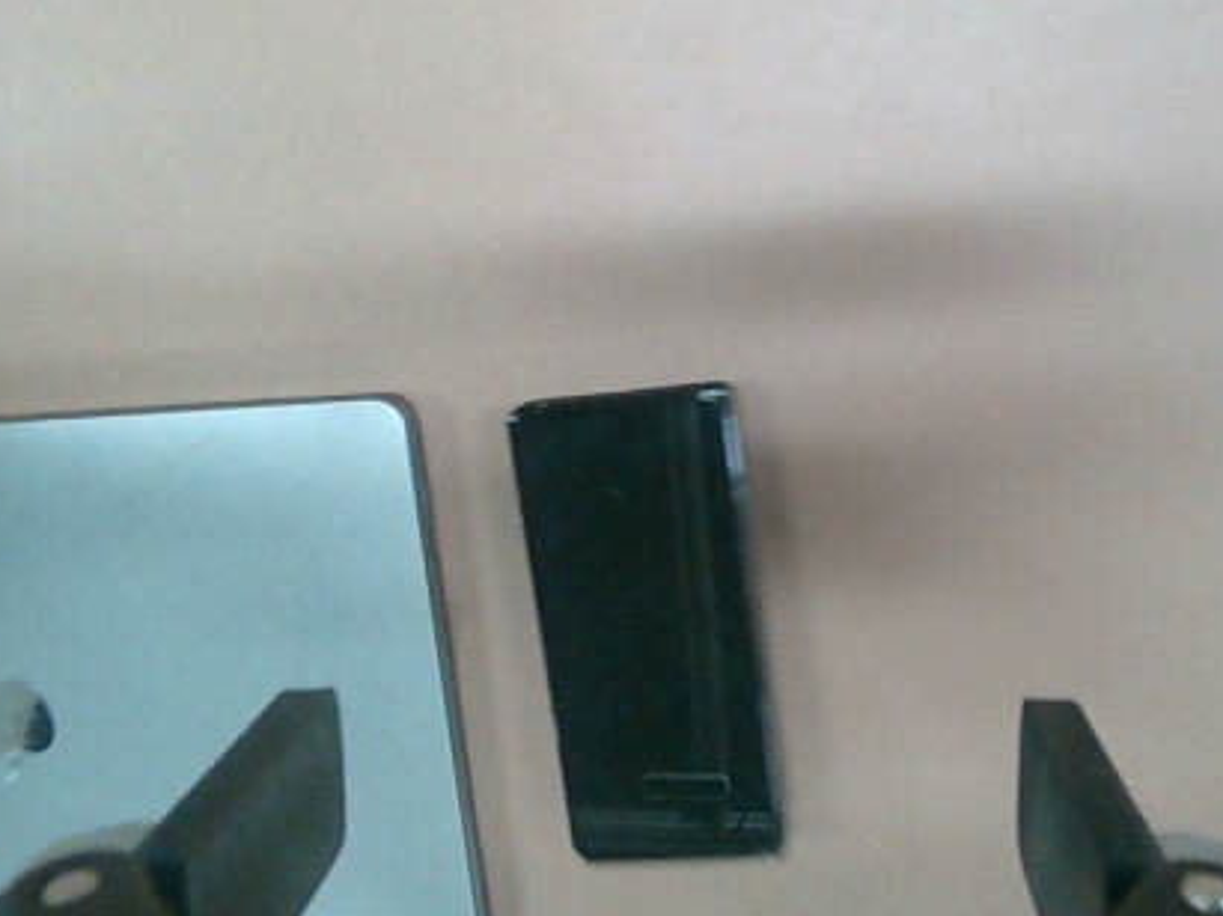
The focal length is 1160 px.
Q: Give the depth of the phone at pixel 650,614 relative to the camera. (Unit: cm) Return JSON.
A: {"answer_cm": 36.5}
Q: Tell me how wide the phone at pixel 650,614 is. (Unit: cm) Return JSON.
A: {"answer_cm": 7.0}
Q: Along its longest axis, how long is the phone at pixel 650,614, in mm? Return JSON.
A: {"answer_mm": 155}
